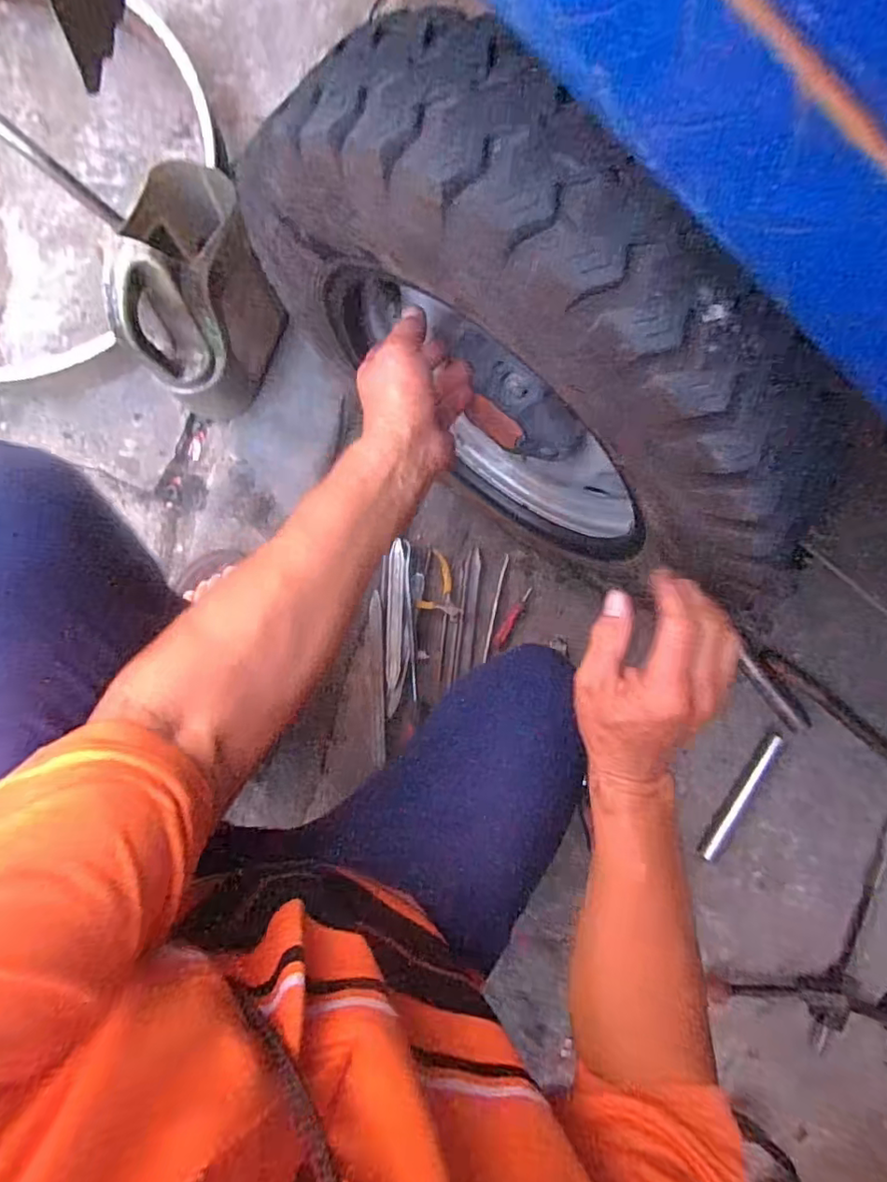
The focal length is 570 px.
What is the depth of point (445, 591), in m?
0.727
